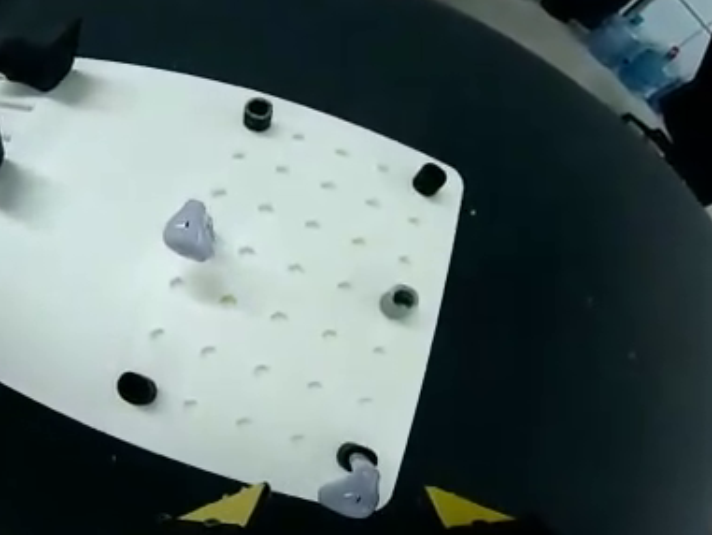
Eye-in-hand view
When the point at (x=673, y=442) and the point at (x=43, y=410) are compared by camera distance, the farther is the point at (x=673, y=442).
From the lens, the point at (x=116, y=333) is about 12.2 cm away.
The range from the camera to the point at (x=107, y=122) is 14.7 cm.
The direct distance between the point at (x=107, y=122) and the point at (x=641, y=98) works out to 304.2 cm.
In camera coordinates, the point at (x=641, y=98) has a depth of 203.1 cm.
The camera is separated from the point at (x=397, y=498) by 13.6 cm.
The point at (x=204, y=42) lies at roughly 18.6 cm from the camera.
